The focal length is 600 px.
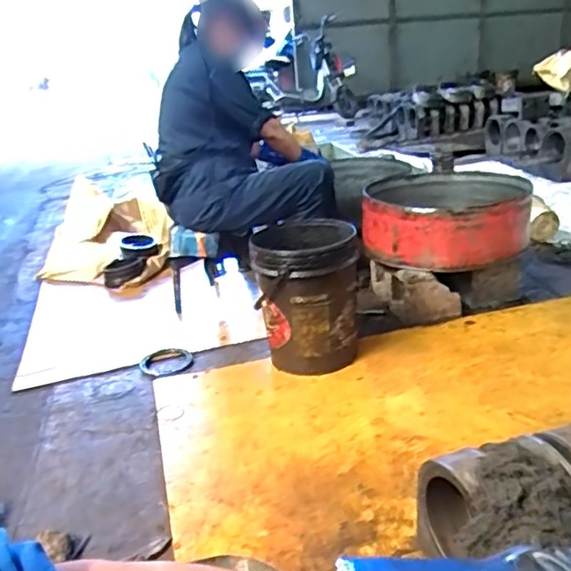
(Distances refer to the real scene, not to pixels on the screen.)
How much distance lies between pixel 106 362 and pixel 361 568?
2.072 metres

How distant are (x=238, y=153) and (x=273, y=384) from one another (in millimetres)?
884

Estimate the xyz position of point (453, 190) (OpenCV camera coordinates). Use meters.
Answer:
(0.665, -0.371, 2.374)

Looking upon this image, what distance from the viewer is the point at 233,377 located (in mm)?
1836

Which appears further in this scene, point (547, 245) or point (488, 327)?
point (547, 245)

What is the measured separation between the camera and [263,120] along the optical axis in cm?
223.2

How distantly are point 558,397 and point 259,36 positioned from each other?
150.7cm

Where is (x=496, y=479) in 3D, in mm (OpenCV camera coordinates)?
(306, 282, 829)

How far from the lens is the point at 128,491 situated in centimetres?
135.3

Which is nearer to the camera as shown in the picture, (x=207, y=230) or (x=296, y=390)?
(x=296, y=390)

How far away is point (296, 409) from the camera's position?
1.608 m

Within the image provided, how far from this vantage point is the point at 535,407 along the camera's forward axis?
1.491m

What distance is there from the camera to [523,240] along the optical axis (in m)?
1.926

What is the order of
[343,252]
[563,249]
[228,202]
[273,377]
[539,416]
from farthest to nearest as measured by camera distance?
[563,249] > [228,202] > [273,377] > [343,252] > [539,416]

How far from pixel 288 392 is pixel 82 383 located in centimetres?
68.9

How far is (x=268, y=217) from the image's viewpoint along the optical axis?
7.320ft

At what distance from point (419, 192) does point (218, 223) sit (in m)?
0.813

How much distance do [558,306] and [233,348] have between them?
3.761 feet

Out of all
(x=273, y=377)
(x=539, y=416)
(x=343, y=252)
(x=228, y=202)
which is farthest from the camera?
(x=228, y=202)

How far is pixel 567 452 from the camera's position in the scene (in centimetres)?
93.6

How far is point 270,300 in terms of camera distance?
1.701 metres

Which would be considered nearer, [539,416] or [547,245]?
[539,416]

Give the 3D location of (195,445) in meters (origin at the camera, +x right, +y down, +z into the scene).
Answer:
(-0.225, 0.402, 1.471)
